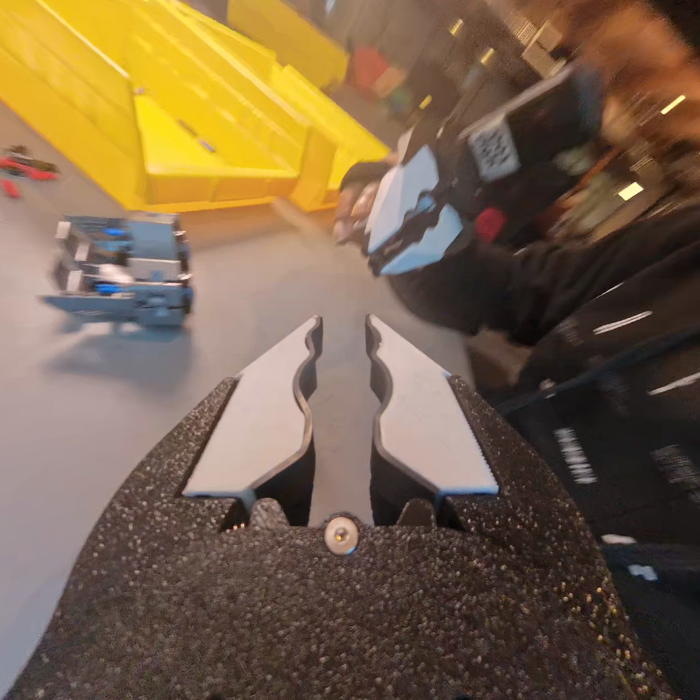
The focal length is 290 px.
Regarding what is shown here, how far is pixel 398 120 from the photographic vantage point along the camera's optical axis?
10.157 ft

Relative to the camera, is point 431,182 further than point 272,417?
Yes

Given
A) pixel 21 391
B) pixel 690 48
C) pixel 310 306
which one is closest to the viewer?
pixel 21 391

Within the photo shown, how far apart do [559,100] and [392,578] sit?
26.3cm

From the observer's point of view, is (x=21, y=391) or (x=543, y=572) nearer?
(x=543, y=572)

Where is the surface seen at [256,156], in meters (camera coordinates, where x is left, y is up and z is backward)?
(0.120, 0.248, -0.376)

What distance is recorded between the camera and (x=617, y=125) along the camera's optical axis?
14.356 feet

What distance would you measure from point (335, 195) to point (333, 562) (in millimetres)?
464

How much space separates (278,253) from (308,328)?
0.793 feet

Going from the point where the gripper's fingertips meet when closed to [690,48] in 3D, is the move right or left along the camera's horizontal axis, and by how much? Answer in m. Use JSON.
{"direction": "right", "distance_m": 3.059}

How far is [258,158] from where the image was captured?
37.7 cm

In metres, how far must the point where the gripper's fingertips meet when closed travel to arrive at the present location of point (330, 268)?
0.239

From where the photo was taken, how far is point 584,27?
3.801m

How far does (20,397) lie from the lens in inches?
5.59

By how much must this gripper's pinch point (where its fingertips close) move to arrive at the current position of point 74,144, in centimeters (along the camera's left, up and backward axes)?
(22.2, 15.1, -8.4)

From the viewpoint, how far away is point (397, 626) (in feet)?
0.138

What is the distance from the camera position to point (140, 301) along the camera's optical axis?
171mm

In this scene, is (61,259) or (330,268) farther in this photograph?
(330,268)

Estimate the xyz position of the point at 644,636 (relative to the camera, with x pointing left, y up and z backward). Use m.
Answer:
(-0.161, -0.157, -0.161)

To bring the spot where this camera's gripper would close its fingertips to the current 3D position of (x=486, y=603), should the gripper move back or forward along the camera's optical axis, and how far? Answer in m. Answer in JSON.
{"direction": "back", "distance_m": 0.108}

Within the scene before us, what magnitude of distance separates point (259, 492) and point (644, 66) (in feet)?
21.313

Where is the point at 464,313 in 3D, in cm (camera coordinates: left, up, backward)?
(-16.4, 5.2, -42.0)

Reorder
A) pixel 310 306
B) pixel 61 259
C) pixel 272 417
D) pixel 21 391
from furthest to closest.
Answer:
pixel 310 306 → pixel 61 259 → pixel 21 391 → pixel 272 417

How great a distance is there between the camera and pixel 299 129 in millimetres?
345

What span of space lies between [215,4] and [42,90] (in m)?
0.825

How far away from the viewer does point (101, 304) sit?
6.45 inches

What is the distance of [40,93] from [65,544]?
1.041ft
